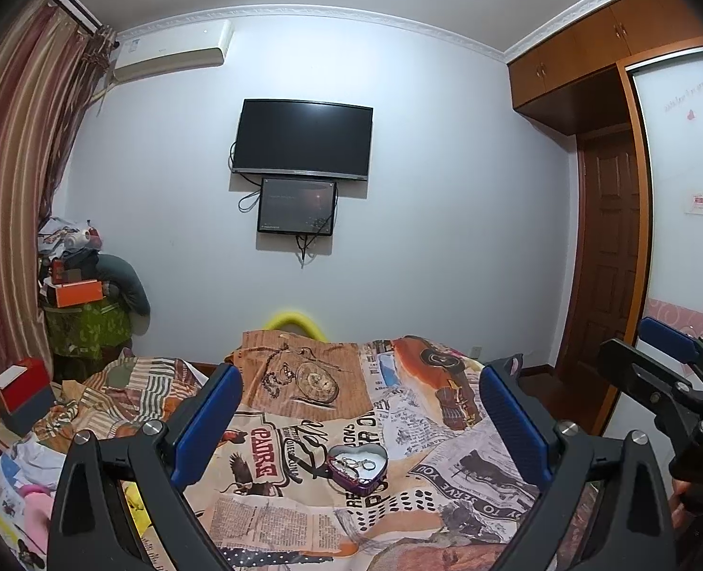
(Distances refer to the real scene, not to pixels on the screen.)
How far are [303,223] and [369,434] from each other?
1.156m

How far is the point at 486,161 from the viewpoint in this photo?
163.8cm

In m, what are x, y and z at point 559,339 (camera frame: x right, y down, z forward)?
(1.689, 0.446, 1.910)

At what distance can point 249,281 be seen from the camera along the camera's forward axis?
1.535 metres

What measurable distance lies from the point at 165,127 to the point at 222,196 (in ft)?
2.078

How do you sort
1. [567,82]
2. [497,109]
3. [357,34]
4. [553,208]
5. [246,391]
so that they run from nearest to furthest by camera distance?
1. [246,391]
2. [567,82]
3. [357,34]
4. [497,109]
5. [553,208]

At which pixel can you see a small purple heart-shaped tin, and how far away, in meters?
[358,468], 0.410 meters

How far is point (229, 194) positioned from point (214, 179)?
0.137 m

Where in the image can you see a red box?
(23, 390)

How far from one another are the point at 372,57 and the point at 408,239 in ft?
3.958

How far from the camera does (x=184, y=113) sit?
130.3 cm

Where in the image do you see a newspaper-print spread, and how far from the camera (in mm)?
[408, 435], 517 mm

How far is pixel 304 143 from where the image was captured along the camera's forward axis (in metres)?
1.392

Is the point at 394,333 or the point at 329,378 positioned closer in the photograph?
the point at 329,378

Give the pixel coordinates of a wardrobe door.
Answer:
[687,251]

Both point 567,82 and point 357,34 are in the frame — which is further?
point 357,34

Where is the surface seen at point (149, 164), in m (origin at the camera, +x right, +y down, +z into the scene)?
(-1.205, -0.712, 1.317)

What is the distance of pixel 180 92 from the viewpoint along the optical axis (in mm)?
1267

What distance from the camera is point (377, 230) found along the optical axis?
1.603m

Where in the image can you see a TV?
(302, 140)

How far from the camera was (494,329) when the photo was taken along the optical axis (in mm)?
1846

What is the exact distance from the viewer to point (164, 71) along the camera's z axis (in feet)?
3.962
